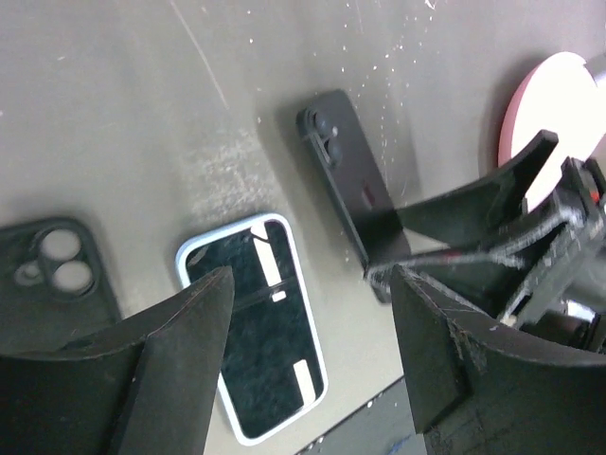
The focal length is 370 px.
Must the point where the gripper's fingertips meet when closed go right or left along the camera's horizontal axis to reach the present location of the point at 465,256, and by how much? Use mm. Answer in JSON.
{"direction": "right", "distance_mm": 84}

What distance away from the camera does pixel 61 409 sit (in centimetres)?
5.4

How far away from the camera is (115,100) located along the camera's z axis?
0.195m

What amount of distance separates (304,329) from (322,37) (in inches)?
8.07

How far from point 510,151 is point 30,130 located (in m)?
0.371

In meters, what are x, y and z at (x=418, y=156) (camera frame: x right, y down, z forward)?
(0.096, -0.062, 0.319)

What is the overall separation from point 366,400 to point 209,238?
8.28 inches

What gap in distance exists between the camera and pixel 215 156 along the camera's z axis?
8.93 inches

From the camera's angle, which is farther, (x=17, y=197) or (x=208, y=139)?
(x=208, y=139)

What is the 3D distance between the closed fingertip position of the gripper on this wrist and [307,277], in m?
0.126

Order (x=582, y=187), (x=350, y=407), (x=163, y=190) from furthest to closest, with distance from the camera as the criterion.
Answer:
(x=350, y=407), (x=163, y=190), (x=582, y=187)

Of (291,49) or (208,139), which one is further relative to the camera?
(291,49)

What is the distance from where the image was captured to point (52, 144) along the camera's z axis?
0.183 m

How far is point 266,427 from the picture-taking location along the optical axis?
0.850 ft

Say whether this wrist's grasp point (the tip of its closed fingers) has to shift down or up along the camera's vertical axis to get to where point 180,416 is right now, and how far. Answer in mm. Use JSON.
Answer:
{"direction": "down", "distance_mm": 28}

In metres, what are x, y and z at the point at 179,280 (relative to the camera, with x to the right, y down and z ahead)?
(-0.075, 0.030, 0.217)

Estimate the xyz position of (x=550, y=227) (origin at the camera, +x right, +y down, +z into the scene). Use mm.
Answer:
(109, 0, 165)

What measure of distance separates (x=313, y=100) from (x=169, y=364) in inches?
8.41

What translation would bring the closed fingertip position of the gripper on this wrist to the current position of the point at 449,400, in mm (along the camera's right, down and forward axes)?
(31, 20, -66)

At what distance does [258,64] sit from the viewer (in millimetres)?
233

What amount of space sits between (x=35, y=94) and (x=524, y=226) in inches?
9.66

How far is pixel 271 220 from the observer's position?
24.0 centimetres

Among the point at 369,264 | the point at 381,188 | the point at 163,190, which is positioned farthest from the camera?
the point at 381,188

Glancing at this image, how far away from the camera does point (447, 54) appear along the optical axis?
0.322 meters

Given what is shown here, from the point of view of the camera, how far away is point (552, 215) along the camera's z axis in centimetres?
16.2

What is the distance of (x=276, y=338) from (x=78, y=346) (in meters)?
0.189

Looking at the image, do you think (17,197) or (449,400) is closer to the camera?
(449,400)
